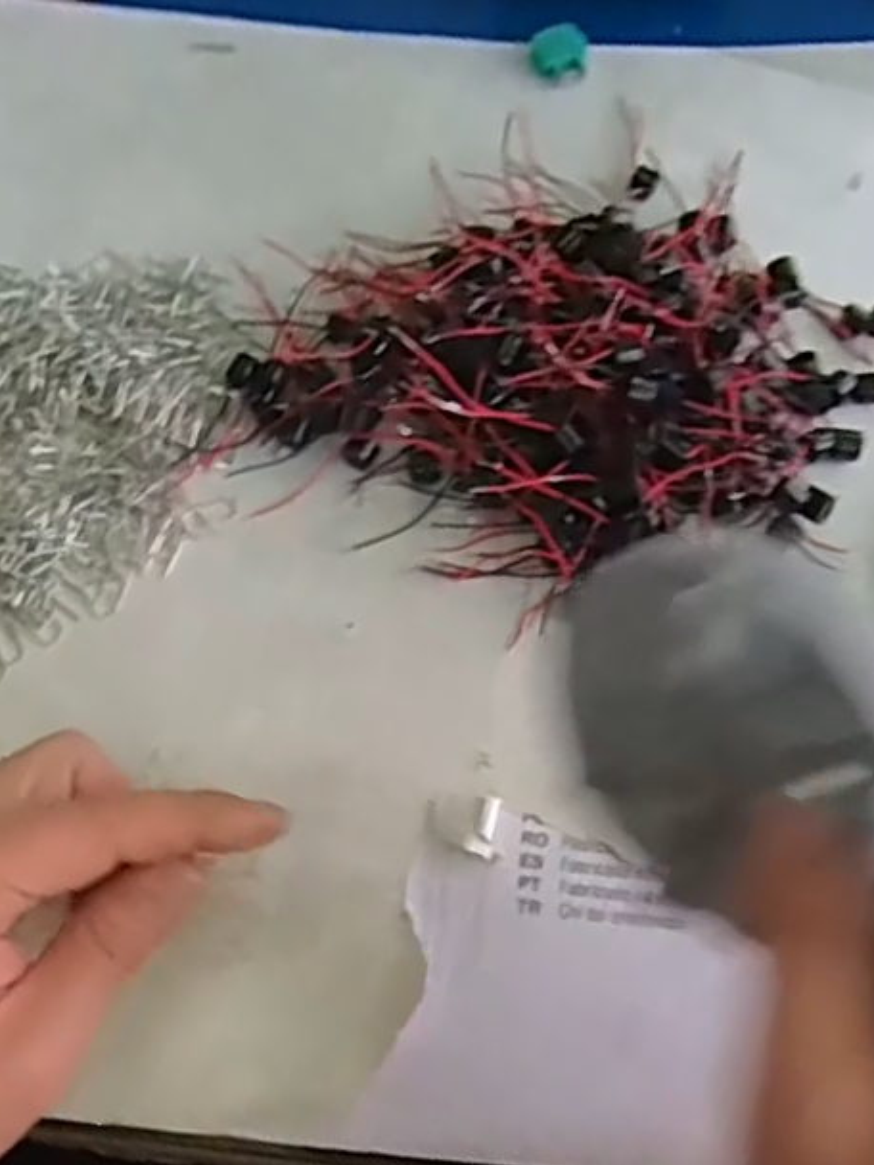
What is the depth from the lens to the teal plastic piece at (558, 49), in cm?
47.6
